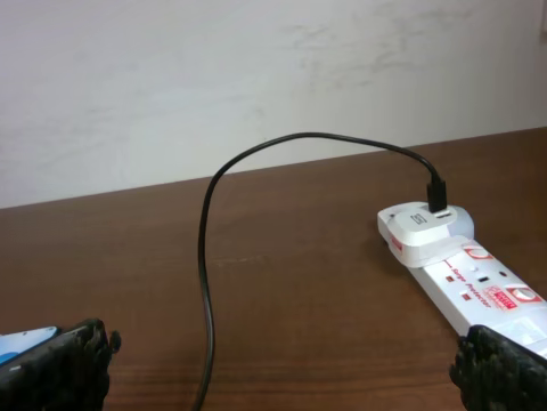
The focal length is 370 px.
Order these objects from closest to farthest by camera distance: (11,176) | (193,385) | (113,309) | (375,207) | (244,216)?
(193,385)
(113,309)
(375,207)
(244,216)
(11,176)

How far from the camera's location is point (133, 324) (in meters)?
0.365

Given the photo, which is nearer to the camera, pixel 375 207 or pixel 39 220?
pixel 375 207

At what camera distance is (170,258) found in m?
0.454

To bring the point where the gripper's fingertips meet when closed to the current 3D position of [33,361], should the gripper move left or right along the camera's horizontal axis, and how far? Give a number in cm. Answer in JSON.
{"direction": "left", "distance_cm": 4.9}

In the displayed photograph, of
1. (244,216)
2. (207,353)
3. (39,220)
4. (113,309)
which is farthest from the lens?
(39,220)

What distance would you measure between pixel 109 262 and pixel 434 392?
39.5 centimetres

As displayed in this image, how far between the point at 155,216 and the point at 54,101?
0.264 meters

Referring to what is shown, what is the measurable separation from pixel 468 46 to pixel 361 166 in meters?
0.227

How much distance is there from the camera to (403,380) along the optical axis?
0.835 feet

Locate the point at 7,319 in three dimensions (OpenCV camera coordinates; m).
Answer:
(-0.292, 0.125, 0.415)

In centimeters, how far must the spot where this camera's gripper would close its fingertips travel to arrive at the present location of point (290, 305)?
25.4

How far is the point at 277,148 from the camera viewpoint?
2.041 feet

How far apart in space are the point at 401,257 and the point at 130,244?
13.96 inches

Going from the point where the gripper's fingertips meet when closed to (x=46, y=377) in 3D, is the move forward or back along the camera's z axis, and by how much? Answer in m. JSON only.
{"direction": "back", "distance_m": 0.022}

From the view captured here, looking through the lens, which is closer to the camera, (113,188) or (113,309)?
(113,309)

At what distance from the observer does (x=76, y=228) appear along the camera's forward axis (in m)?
0.579

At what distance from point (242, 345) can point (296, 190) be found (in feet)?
0.906

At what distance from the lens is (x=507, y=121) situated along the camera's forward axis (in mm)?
563

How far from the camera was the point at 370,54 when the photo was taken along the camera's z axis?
0.535 metres

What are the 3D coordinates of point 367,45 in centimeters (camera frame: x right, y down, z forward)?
(13.7, -23.3, 53.0)

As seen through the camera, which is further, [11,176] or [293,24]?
[11,176]

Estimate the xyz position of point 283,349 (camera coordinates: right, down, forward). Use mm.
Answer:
(8, 117, 300)

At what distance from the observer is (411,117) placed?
0.574m

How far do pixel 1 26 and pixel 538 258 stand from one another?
2.490 feet

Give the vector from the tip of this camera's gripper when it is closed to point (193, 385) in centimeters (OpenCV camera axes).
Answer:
(-6.6, 10.5, 19.5)

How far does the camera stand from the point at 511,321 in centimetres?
24.7
